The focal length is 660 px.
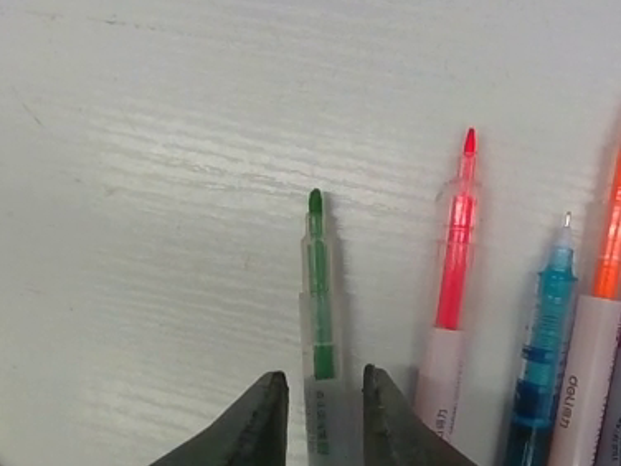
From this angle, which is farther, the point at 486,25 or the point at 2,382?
the point at 2,382

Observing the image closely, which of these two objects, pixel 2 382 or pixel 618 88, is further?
pixel 2 382

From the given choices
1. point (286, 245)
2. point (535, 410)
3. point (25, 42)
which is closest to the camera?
point (535, 410)

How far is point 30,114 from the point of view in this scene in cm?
18.3

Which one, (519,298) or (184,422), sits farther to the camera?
(184,422)

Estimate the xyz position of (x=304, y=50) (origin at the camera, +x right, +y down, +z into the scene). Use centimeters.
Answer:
(-0.1, -4.4, 16.3)

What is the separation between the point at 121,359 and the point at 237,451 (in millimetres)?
87

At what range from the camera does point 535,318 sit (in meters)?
0.144

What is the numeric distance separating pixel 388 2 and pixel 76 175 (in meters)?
0.092

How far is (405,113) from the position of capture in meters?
0.156

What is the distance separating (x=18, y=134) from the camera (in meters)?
0.183

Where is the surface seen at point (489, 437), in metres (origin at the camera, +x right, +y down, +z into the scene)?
(0.042, 0.048, 0.148)

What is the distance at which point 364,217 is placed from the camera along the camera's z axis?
0.158 metres

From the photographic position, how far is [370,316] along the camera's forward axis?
0.512 feet

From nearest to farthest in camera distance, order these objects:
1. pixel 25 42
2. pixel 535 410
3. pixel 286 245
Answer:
1. pixel 535 410
2. pixel 286 245
3. pixel 25 42

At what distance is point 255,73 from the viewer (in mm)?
166

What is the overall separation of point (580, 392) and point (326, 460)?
6.1 centimetres

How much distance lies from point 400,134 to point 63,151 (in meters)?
0.090

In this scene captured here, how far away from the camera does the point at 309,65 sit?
0.534 ft

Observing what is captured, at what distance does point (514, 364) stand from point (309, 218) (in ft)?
0.195

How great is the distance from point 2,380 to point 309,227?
0.099 meters

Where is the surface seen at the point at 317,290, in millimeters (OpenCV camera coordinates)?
(2, 14, 156)

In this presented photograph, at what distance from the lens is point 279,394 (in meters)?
0.138
